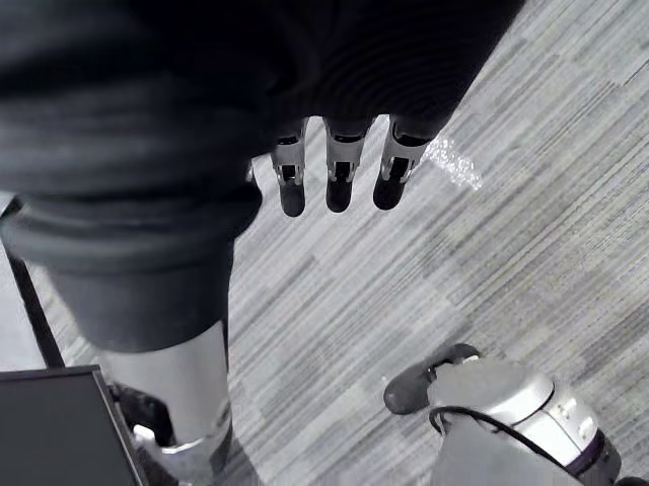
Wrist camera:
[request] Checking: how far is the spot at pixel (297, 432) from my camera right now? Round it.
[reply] About 66 centimetres from the camera.
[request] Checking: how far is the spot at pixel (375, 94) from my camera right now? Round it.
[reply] About 7 centimetres from the camera.
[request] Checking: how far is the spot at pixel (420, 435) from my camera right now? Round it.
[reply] About 55 centimetres from the camera.
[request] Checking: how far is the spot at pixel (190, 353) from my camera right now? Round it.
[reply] About 7 centimetres from the camera.
